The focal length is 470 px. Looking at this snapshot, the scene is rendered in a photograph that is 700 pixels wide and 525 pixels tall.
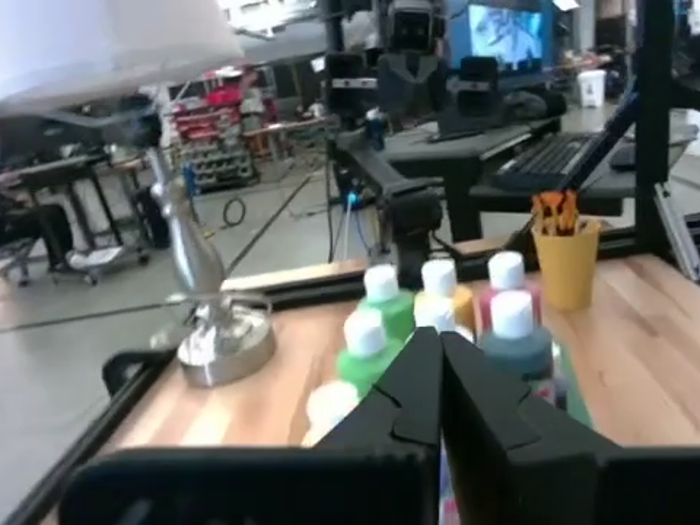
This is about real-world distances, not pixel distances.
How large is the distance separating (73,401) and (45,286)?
223.5 cm

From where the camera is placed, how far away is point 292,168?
557.2cm

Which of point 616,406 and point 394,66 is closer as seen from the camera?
point 616,406

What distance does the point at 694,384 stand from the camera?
1.351ft

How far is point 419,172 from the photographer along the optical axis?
105.3cm

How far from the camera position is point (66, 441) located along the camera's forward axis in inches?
82.04

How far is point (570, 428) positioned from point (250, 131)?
17.924ft

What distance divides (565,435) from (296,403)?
50.2 centimetres

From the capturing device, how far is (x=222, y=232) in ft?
14.848

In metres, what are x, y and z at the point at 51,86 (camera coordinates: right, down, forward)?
(-0.256, -0.152, 0.432)

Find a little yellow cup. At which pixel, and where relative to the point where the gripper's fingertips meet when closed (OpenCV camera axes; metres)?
[569,270], offset (0.248, -0.010, 0.446)

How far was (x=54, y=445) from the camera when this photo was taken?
2.069m

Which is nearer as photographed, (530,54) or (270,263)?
(530,54)

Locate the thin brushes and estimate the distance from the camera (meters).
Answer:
[554,215], 0.532 meters

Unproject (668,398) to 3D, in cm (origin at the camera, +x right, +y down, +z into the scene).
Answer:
(29.2, 12.5, 40.3)

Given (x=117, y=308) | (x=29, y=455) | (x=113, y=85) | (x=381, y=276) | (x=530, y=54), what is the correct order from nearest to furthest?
(x=381, y=276), (x=113, y=85), (x=530, y=54), (x=29, y=455), (x=117, y=308)

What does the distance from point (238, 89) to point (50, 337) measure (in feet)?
10.128

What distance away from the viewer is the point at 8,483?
75.35 inches

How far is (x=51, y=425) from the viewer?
7.269 feet
